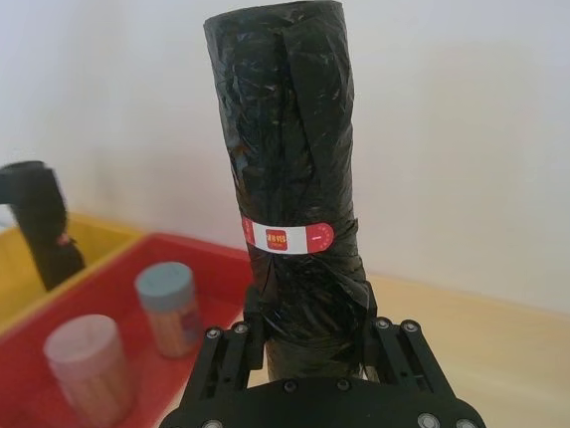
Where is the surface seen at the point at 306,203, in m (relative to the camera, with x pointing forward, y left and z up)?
(0.124, -0.007, 0.003)

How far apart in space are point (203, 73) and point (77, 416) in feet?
1.027

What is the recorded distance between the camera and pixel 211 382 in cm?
12.7

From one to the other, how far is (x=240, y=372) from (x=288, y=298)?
31 mm

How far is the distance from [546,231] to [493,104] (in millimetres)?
103

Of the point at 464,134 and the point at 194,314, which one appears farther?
the point at 194,314

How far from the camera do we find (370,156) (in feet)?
1.066

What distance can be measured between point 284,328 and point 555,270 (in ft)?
0.817

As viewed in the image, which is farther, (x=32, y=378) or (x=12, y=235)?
(x=12, y=235)

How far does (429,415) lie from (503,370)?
27.9 centimetres

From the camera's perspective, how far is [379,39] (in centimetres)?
28.1

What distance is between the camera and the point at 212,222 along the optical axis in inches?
17.84

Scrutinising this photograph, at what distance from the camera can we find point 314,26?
0.102 metres

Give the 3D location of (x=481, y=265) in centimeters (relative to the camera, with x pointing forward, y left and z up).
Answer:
(31.7, -16.2, -4.2)

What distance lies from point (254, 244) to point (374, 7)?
220 millimetres

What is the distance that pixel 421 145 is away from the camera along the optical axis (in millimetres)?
300

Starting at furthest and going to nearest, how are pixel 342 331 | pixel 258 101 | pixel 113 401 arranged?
pixel 113 401
pixel 342 331
pixel 258 101

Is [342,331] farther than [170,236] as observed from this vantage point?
No

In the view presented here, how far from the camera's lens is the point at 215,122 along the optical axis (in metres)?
0.387

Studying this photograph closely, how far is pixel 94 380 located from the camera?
286 millimetres

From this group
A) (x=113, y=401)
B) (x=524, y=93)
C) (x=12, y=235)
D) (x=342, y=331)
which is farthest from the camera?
(x=12, y=235)

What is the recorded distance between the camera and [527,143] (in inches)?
10.39

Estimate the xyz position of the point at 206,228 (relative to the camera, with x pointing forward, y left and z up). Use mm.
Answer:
(461, 92, -17)
